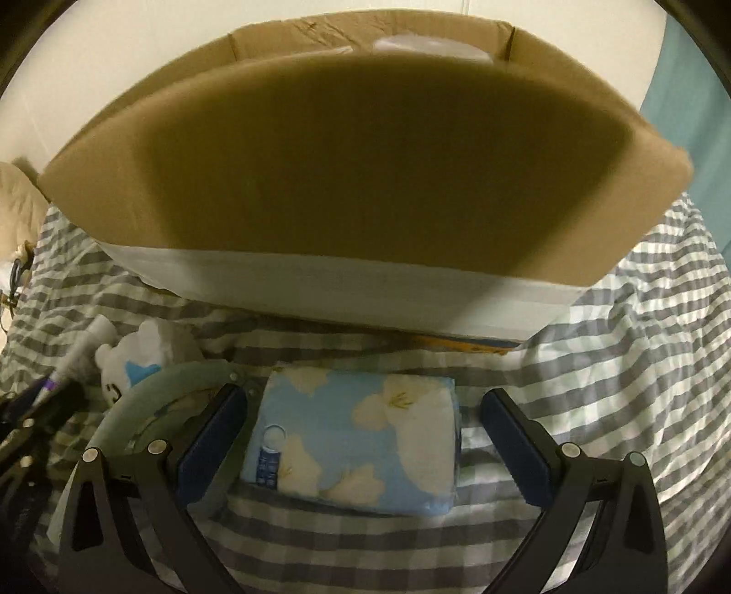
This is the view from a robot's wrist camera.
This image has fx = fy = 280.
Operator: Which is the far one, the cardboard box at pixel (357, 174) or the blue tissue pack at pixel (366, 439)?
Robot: The blue tissue pack.
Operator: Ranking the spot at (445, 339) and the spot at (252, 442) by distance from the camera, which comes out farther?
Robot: The spot at (445, 339).
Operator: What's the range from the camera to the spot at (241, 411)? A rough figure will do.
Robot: 10 centimetres.
